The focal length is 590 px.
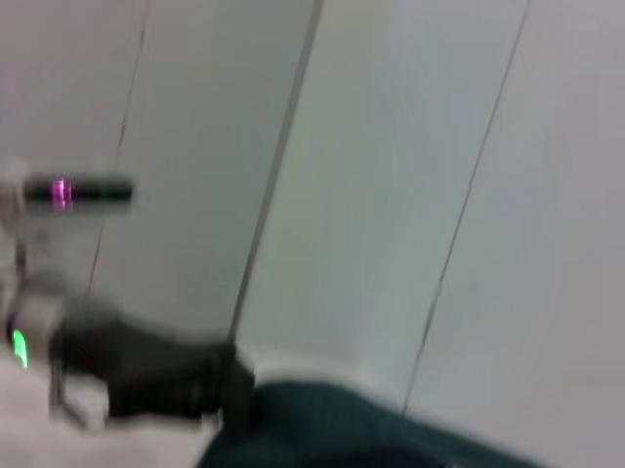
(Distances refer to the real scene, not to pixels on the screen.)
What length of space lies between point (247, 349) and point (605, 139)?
0.549 metres

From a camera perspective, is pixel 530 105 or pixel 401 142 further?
pixel 401 142

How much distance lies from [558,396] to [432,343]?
0.196m

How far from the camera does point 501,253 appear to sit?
0.637 m

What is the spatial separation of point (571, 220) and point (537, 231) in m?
0.042

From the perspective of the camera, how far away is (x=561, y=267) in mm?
563

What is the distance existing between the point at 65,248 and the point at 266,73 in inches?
23.36

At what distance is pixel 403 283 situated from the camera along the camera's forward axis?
79.8cm

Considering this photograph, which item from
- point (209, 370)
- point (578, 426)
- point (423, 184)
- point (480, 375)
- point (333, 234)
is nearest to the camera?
point (209, 370)

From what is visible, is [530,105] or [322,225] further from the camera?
[322,225]

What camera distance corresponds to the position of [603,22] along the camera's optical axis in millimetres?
560

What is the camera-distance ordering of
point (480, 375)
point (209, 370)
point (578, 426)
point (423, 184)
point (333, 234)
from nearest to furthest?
point (209, 370) → point (578, 426) → point (480, 375) → point (423, 184) → point (333, 234)

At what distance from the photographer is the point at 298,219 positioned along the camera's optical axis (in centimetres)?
117.7

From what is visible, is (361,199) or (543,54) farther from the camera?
(361,199)

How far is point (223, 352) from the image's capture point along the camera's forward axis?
362 millimetres

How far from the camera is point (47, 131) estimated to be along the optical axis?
4.129ft

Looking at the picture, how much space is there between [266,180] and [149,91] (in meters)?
0.322

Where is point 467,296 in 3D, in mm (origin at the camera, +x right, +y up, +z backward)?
(169, -69, -677)

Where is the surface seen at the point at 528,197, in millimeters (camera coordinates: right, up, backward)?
(216, 40, -614)

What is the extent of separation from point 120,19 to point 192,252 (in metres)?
0.526

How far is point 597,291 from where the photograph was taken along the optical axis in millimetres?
525

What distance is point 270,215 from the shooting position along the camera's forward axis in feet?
4.355

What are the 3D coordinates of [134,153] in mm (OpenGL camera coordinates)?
(-408, 183, -1312)
